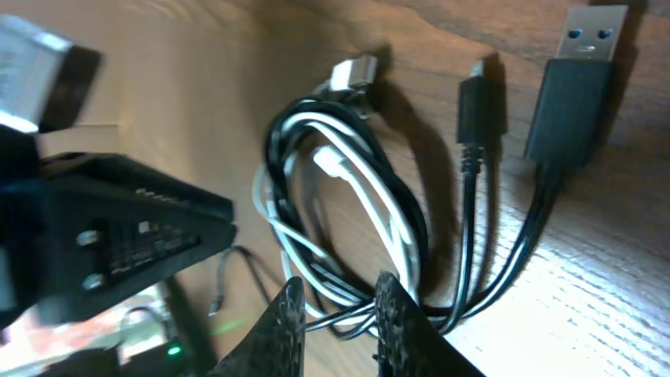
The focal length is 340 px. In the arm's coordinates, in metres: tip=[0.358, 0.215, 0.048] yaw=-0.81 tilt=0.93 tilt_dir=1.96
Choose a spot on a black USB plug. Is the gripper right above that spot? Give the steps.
Black USB plug: at (578, 71)
Going straight down, the gripper lands at: (450, 265)
Gap right in the picture: about 0.039 m
Gap up in the picture: about 0.065 m
Picture right, in the arm's axes = (cos(yaw), sin(yaw)) = (cos(-0.81), sin(-0.81)) = (0.689, -0.724)
Picture up, in the arm's axes = (-sin(yaw), cos(yaw)) = (0.724, 0.689)
Move = gap right * picture right + gap up * picture up = 0.039 * (0.689, -0.724) + 0.065 * (0.724, 0.689) = (0.074, 0.017) m
Goal = tip + move = (0.358, 0.215) + (0.074, 0.017) = (0.432, 0.232) m
Distance to move = sqrt(0.074^2 + 0.017^2) = 0.076 m
Lined up (within 0.02 m)? 0.076 >= 0.02, so no
